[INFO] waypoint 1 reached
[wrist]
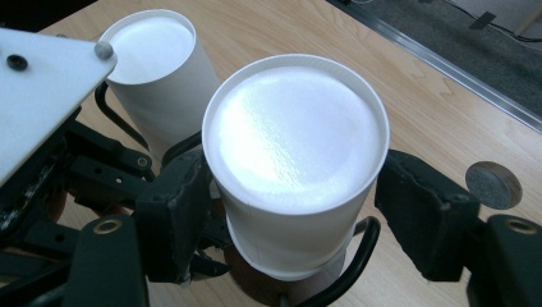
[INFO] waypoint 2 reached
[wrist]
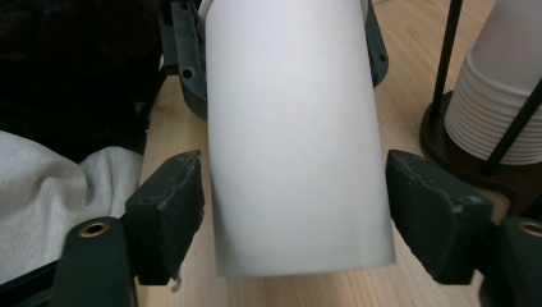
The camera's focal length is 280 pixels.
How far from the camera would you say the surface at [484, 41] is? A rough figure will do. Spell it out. seventeen centimetres
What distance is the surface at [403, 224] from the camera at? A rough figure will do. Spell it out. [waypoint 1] eight centimetres
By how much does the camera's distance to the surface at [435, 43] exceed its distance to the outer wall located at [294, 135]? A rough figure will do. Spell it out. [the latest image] twenty-four centimetres
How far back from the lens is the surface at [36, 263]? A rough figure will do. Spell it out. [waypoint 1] eleven centimetres
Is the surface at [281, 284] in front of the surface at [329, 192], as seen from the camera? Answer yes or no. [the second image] no
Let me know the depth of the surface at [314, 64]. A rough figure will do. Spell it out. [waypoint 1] ten centimetres
